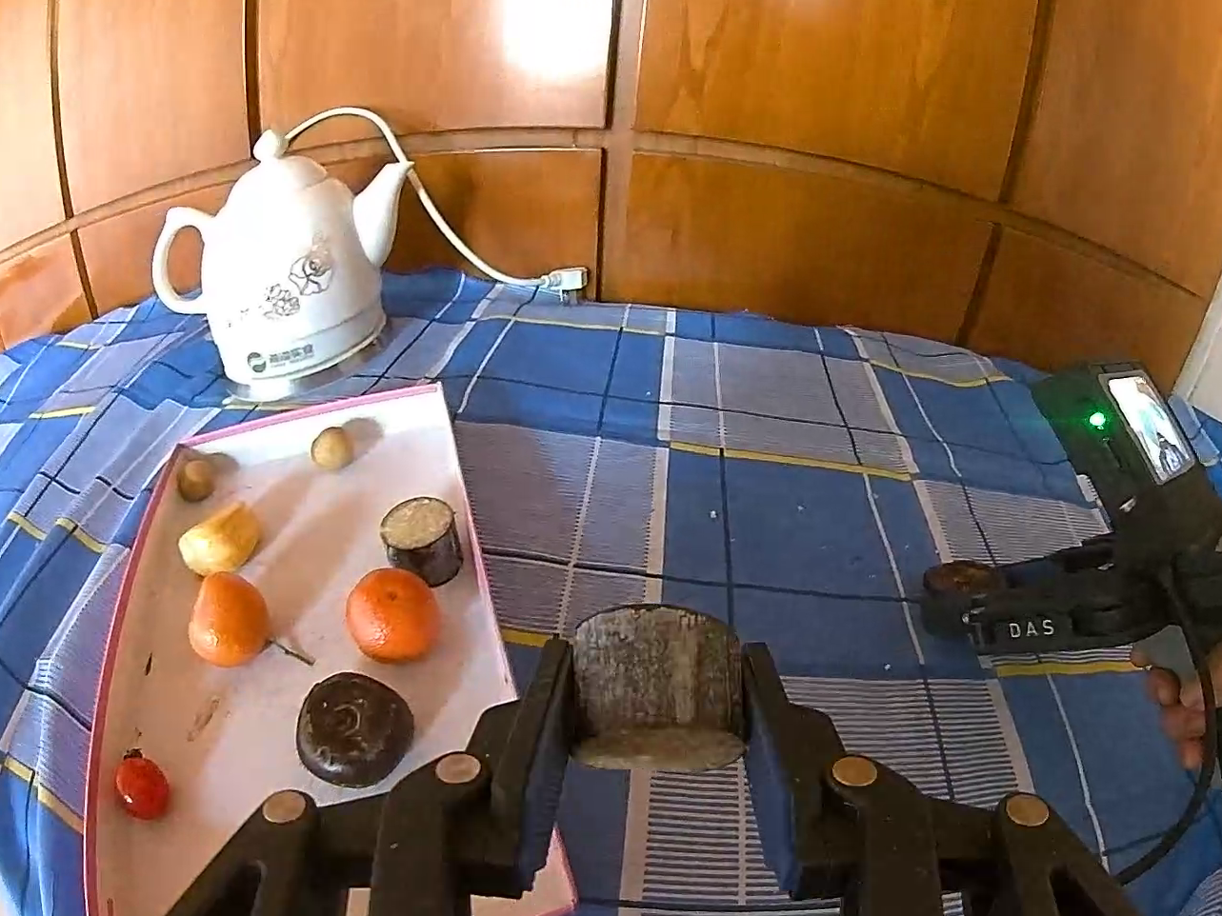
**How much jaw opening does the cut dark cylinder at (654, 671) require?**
~3.0 cm

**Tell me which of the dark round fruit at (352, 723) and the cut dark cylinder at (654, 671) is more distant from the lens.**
The dark round fruit

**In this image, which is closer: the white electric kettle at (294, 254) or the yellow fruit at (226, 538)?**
The yellow fruit

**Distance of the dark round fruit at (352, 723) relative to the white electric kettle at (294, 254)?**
~32.9 cm

